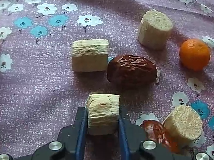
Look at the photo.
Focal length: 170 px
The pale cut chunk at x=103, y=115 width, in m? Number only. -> 0.020
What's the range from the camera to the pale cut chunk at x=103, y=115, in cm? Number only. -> 10.8
